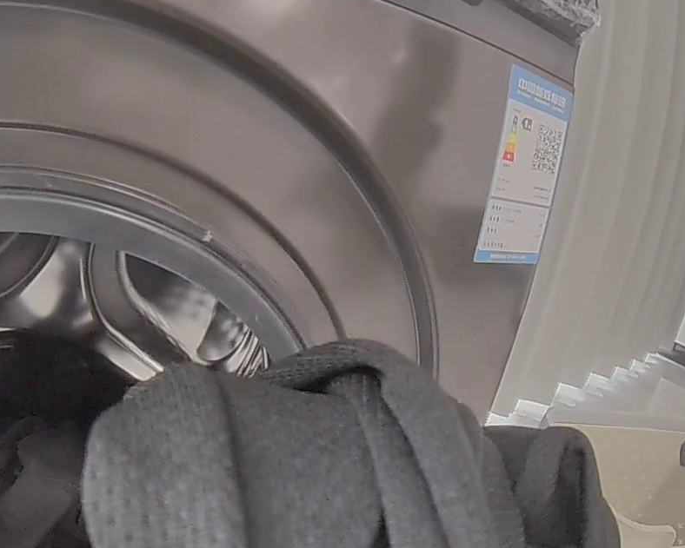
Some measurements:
What's the camera's distance to point 668,200, in centimetres? Reply in plain English.

The camera depth at point 668,200 is 143 centimeters.

How far is it from point 668,200 over to point 432,23, in centimetres? Reply in plain English.

The distance of point 668,200 from point 432,23 is about 167 centimeters.

How far back from the lens is point 432,23, in centimetres? Reply in plain English.

From the lens, point 432,23 is about 19 centimeters away.

depth from camera for point 72,275
Use centimetres. Reply in plain English.

The depth of point 72,275 is 40 centimeters.

Work out how far point 124,374 is from the camera's viewpoint. Use centimetres. Reply in plain English.

Relative to the camera, point 124,374 sits at a depth of 47 centimeters.

Depth estimate for point 256,102, please. Use centimetres. Reply in plain English.

The distance from the camera to point 256,102 is 17 centimeters.

